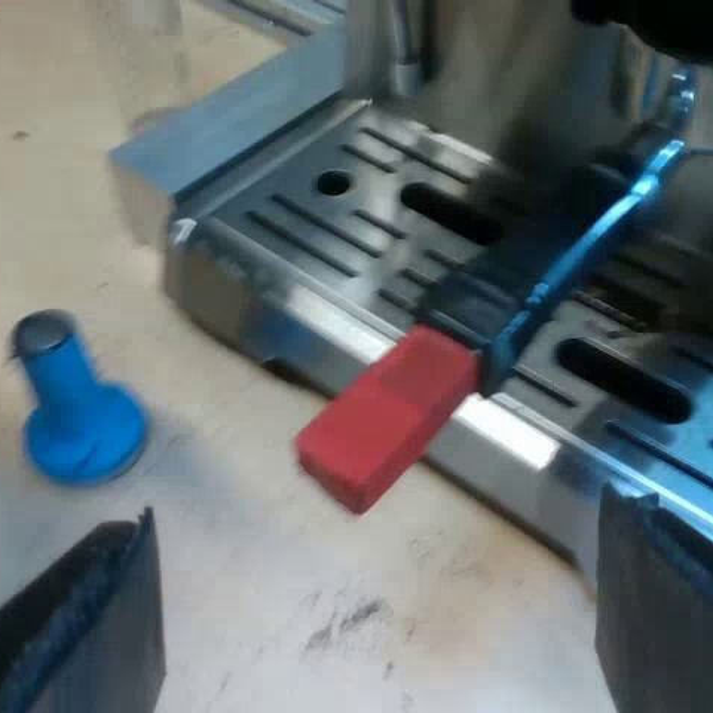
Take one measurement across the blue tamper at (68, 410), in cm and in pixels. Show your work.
Actual size ≈ 7.3 cm
Edge pixels: (12, 338), (119, 475)
Size in the image = √((119 - 12)² + (475 - 338)²) = 174 px
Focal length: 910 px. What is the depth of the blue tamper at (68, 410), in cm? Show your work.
Distance = focal length × actual size / size in the image = 910 × 7.3 / 174 = 38.2 cm
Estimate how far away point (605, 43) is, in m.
0.356
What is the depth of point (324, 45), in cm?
50.7
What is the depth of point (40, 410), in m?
0.372
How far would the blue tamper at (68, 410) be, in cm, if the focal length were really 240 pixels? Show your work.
Distance = focal length × actual size / size in the image = 240 × 7.3 / 174 = 10.1 cm
